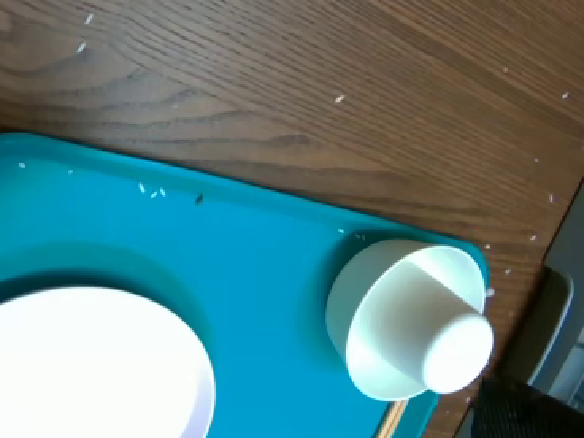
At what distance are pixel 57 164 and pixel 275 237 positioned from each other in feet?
0.476

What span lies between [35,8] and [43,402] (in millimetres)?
219

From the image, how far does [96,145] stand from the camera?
269mm

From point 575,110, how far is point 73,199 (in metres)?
0.395

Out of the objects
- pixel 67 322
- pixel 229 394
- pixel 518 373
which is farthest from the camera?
pixel 518 373

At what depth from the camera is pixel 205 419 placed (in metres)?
0.337

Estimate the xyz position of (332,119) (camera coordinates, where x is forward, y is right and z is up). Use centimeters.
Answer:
(33.7, 2.5, 6.4)

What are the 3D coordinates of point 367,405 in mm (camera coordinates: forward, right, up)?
(442, 61, -156)

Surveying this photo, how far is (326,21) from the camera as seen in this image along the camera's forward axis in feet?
1.023

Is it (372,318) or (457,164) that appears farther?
(457,164)

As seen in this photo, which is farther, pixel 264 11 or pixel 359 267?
pixel 359 267

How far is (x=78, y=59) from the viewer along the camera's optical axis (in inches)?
9.87

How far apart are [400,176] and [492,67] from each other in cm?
10.4

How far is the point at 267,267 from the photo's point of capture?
34.7 cm

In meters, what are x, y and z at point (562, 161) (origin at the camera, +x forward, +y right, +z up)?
(0.457, 0.224, 0.049)

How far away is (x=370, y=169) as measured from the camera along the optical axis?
36.5 centimetres

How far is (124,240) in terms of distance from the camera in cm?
29.1

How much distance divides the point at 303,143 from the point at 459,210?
0.156m

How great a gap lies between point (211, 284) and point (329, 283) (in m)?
0.092

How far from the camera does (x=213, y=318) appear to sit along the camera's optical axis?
0.340 metres

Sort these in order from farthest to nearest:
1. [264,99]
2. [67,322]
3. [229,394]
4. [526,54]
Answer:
[526,54] → [229,394] → [264,99] → [67,322]

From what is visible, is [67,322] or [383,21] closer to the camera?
[67,322]

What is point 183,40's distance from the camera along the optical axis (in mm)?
274
